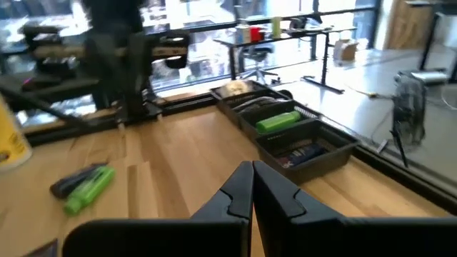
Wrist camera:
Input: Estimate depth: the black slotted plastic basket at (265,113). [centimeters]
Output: 55.2 centimeters
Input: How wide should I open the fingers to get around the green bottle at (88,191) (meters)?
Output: 0.037 meters
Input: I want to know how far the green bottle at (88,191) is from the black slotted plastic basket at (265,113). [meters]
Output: 0.388 meters
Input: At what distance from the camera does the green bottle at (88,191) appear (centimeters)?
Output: 38.2 centimeters
